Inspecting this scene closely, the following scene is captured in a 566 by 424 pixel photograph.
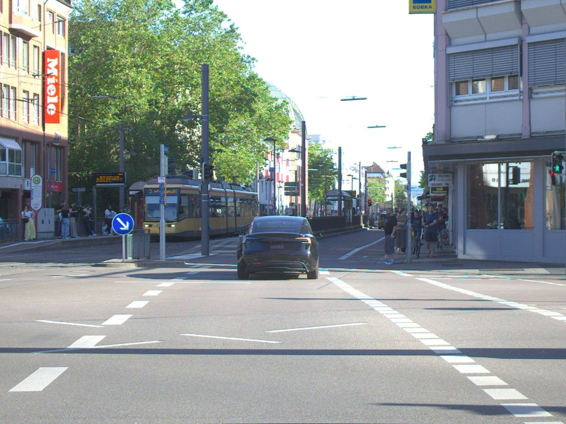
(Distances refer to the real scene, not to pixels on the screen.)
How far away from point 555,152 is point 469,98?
15.4 feet

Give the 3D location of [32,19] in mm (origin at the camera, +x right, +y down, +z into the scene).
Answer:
(-16049, -12222, 77728)

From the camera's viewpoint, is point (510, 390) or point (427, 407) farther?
point (510, 390)

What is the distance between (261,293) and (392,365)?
12486 mm

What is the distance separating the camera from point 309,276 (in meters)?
26.4

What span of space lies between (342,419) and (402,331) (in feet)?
21.3

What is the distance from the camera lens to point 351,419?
8.36 meters

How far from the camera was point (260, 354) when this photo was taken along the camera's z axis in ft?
40.9

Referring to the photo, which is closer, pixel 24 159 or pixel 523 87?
pixel 523 87

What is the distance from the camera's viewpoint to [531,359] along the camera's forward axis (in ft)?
38.2

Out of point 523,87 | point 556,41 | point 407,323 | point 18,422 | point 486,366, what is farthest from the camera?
point 523,87

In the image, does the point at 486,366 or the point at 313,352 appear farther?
the point at 313,352

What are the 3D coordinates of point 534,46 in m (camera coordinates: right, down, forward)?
(7.59, -4.97, 36.45)

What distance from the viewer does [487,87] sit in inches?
1674

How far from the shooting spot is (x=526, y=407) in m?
8.83

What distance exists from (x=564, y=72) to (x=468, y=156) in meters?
4.15

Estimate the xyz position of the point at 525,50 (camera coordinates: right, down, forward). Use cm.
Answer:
(735, -488, 3661)

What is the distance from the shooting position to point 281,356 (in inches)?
477

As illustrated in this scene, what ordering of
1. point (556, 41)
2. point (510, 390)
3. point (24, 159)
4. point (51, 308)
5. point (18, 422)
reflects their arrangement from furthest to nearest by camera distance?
1. point (24, 159)
2. point (556, 41)
3. point (51, 308)
4. point (510, 390)
5. point (18, 422)

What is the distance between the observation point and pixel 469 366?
1117 centimetres

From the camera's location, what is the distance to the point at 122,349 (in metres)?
13.1

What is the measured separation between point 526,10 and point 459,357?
85.9 ft

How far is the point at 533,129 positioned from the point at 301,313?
66.6 ft
